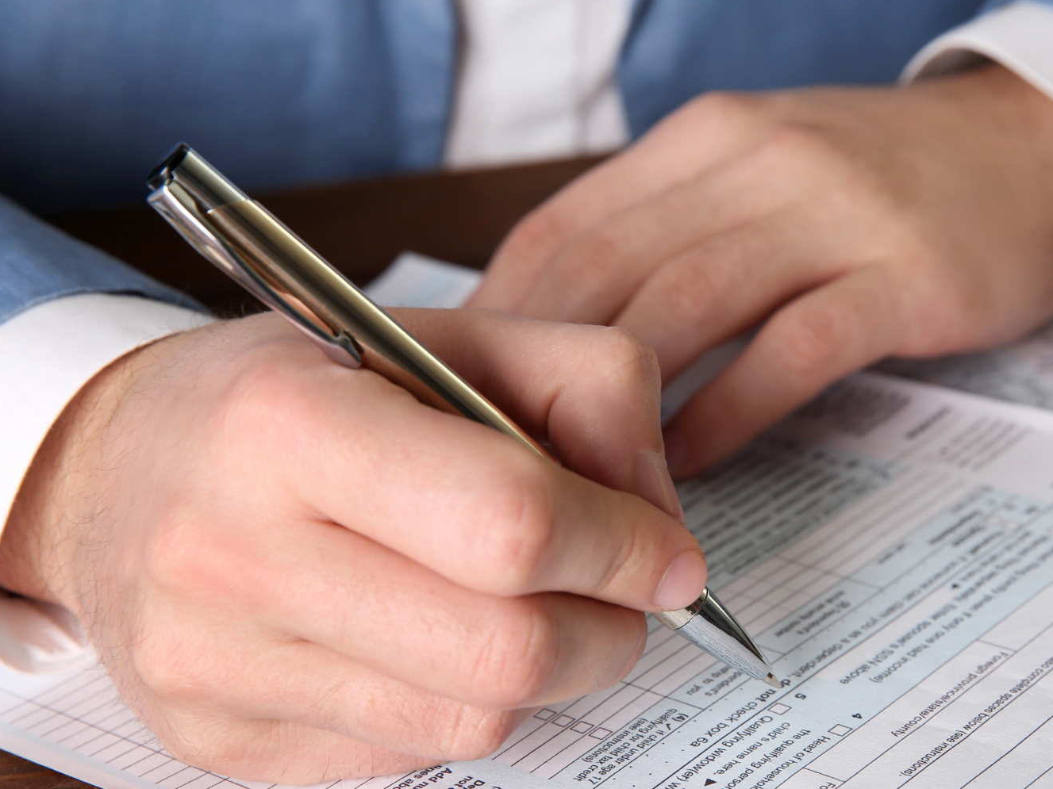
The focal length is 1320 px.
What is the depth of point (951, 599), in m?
0.275
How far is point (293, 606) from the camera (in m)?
0.208
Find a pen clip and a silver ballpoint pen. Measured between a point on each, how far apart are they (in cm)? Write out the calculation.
Pen clip: at (249, 272), depth ≈ 20.3 cm
Silver ballpoint pen: at (369, 340), depth ≈ 21.0 cm
Offset in the image plane ≈ 2.0 cm
Depth offset = 21.0 - 20.3 = 0.7 cm
Total distance = √(offset in the image plane² + depth offset²) = √(2.0² + 0.7²) = 2.1 cm
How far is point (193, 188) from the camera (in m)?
0.197
